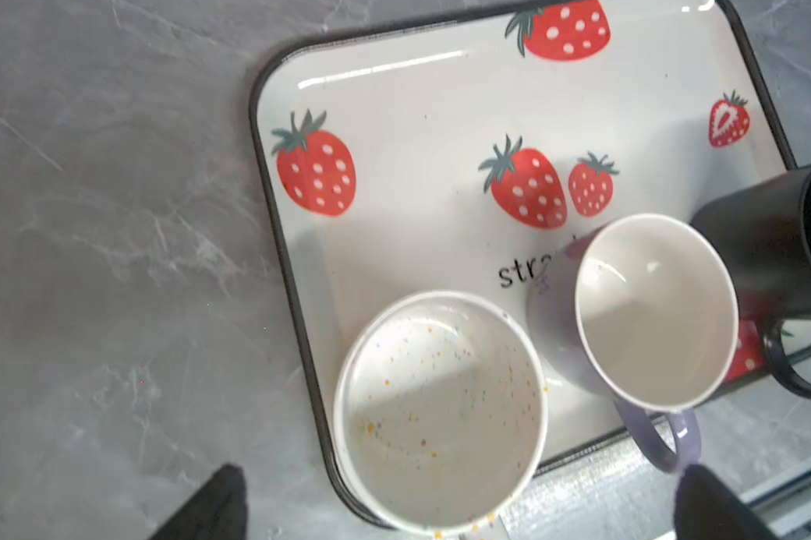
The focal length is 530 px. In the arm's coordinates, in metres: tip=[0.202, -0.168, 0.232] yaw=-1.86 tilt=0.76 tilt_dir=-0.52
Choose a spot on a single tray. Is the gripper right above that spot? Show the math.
Single tray: pixel (422, 88)
Where the gripper would land: (376, 404)
Error right in the picture: about 0.022 m
Error up in the picture: about 0.183 m
Picture right, in the arm's axes = (cos(yaw), sin(yaw)) = (cos(-1.86), sin(-1.86)) = (-0.285, -0.958)
Picture up, in the arm's axes = (-sin(yaw), cos(yaw)) = (0.958, -0.285)
Move = error right * picture right + error up * picture up = 0.022 * (-0.285, -0.958) + 0.183 * (0.958, -0.285) = (0.169, -0.073) m
Target = tip + move = (0.202, -0.168) + (0.169, -0.073) = (0.371, -0.241) m
Distance to move = sqrt(0.169^2 + (-0.073)^2) = 0.184 m
Lined up (within 0.02 m)? 0.184 >= 0.02, so no
